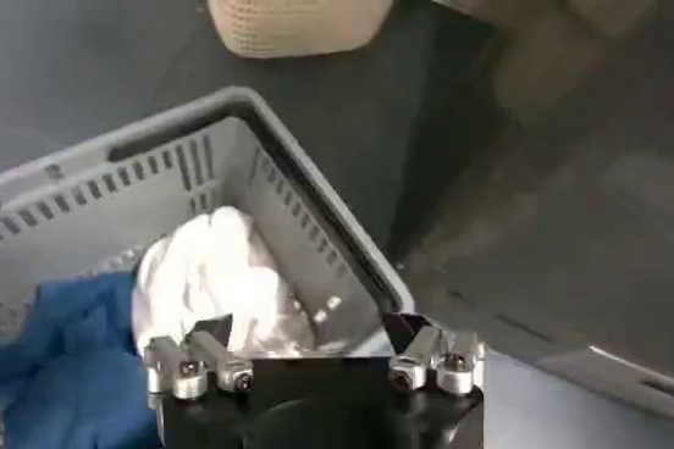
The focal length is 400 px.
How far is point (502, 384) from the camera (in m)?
0.564
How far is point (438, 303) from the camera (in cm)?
54.2
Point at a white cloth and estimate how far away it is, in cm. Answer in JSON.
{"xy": [210, 278], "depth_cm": 49.5}
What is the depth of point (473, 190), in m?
0.409
